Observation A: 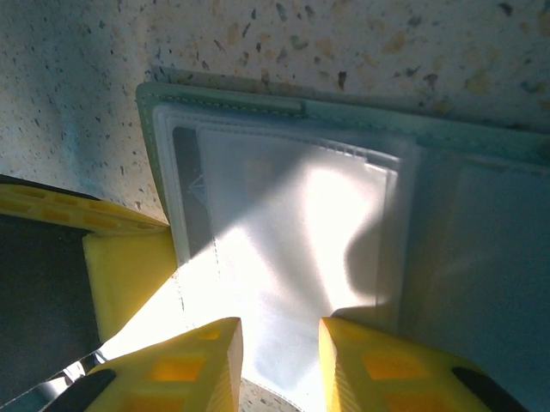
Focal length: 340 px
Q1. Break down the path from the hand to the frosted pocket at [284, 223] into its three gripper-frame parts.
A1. right: 0.0 in, then up: 1.2 in, then forward: 0.3 in

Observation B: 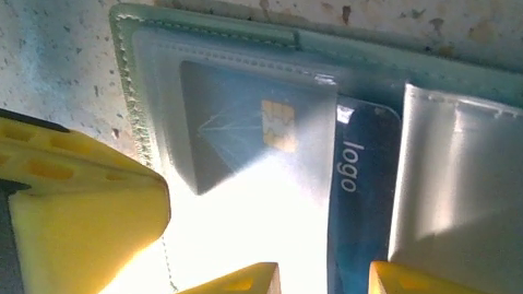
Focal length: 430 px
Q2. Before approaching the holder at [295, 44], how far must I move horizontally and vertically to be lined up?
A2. left: 0.2 in, then up: 1.9 in

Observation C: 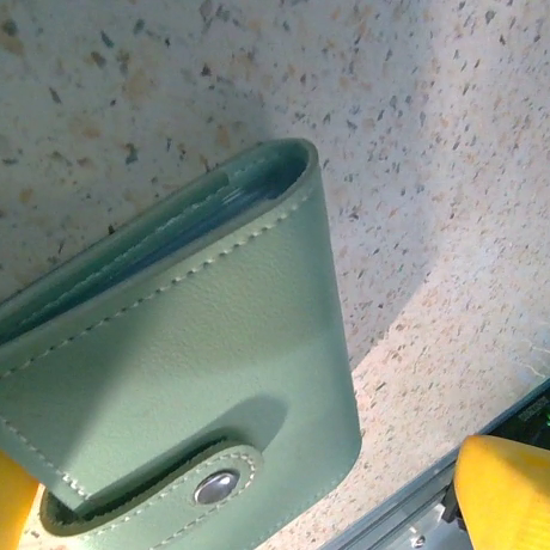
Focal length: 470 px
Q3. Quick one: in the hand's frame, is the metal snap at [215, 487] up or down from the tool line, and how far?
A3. down: 0.4 in

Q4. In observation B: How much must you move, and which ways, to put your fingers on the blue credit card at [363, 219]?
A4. right: 0.3 in, then up: 0.6 in, then forward: 0.1 in

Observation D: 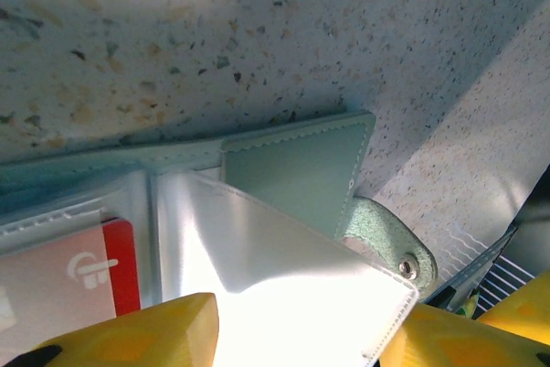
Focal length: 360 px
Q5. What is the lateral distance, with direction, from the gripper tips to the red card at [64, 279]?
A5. left: 1.8 in

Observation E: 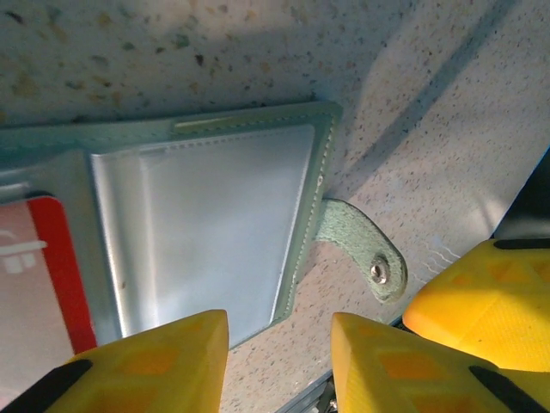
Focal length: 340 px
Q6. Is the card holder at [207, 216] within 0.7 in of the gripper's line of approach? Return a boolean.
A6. false

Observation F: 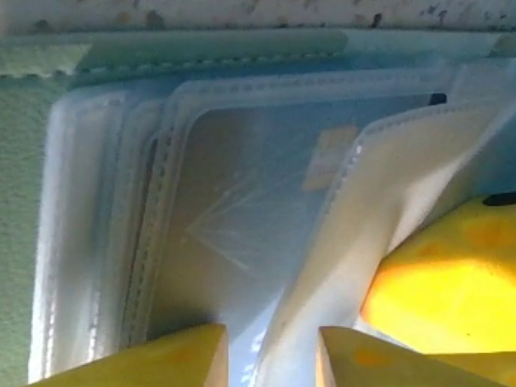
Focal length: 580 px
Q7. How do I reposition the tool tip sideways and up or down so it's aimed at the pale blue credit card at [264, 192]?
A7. left: 0.1 in, then up: 1.0 in

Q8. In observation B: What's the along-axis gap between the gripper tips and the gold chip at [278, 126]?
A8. 0.6 in

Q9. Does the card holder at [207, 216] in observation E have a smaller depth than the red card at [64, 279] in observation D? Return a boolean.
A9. false

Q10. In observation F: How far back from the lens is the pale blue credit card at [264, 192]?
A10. 3.6 in

